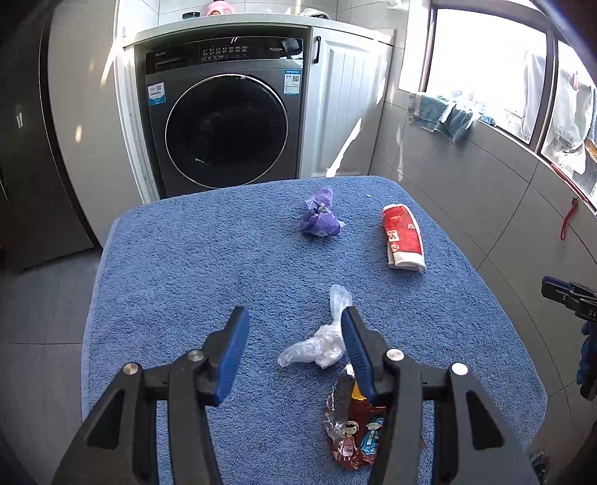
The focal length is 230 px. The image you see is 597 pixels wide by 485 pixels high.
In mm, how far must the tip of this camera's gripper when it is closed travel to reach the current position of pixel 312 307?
120

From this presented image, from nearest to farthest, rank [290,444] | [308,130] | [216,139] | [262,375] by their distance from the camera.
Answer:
[290,444]
[262,375]
[216,139]
[308,130]

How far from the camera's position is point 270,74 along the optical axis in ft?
2.11

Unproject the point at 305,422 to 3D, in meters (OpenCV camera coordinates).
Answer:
(0.009, 0.150, 0.161)

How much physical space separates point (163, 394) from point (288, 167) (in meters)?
1.00

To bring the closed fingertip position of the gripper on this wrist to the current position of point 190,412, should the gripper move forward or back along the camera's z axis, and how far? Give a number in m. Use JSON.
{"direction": "back", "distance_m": 0.080}

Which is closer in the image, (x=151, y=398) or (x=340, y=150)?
(x=151, y=398)

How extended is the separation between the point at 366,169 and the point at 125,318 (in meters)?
1.22

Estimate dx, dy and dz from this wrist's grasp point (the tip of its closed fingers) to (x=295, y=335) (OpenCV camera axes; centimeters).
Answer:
(0.1, 5.1, 9.3)

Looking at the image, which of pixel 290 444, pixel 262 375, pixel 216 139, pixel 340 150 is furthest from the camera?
pixel 340 150

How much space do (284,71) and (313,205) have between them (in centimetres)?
69.8

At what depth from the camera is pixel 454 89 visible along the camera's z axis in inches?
23.92

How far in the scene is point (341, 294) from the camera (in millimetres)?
246

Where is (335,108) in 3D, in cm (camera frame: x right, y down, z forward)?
(17.7, -62.4, 84.7)

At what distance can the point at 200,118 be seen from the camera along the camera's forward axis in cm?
67.7

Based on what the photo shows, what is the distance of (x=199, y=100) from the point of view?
0.62m

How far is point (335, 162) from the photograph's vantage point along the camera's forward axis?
106.0cm

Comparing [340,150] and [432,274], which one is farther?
[340,150]

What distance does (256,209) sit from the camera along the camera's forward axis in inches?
14.34

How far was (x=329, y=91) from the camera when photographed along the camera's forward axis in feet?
2.56

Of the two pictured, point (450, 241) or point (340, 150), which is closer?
point (450, 241)

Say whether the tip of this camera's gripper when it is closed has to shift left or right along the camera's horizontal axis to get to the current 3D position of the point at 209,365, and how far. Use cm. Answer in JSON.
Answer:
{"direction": "left", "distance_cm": 3.2}

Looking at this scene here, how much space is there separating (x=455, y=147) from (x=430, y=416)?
82.9 centimetres

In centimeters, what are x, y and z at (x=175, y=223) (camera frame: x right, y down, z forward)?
(-19.3, -4.6, 33.1)

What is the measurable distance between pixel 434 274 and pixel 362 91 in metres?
0.92

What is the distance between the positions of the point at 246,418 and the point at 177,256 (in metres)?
0.22

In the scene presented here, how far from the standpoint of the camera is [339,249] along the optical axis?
12.39 inches
